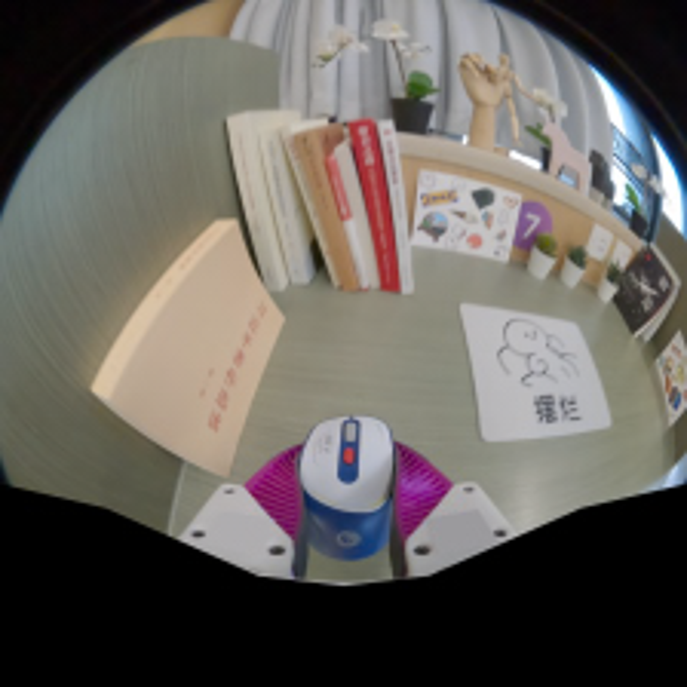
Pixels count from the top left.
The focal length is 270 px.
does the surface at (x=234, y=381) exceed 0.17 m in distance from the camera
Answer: Yes.
